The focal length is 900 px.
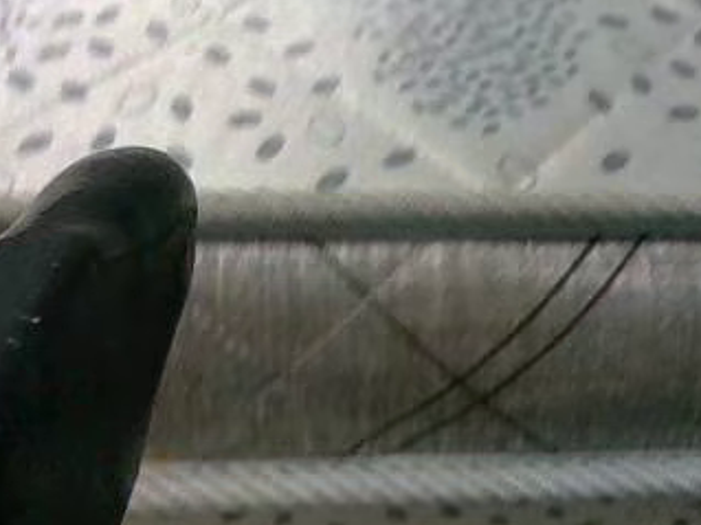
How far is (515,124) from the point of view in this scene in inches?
8.67

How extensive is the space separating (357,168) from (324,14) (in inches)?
2.31

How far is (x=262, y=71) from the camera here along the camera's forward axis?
0.760 ft

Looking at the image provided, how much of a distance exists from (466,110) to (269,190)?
55mm

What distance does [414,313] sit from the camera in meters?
0.203

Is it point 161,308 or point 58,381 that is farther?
point 161,308

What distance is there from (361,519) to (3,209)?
0.116 metres

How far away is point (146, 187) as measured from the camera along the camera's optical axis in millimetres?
92

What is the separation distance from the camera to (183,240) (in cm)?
10.0

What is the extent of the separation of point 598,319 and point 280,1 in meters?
0.126

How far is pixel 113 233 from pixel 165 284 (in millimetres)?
15

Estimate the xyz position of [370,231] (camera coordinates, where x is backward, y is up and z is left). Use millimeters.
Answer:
(-203, 7, -5)

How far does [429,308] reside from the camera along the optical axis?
0.665ft

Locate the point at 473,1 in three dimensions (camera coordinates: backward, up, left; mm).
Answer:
(-250, 76, -36)

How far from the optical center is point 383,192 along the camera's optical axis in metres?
0.207

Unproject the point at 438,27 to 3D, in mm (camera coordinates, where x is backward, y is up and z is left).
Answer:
(-242, 65, -24)

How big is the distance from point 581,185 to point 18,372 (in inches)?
6.50

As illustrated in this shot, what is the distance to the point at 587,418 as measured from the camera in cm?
21.5

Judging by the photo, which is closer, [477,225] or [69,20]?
[477,225]

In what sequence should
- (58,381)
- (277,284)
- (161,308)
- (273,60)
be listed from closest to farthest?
(58,381) < (161,308) < (277,284) < (273,60)

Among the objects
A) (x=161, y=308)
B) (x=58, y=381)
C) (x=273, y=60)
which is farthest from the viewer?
(x=273, y=60)

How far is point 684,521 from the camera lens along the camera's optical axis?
24.9 centimetres
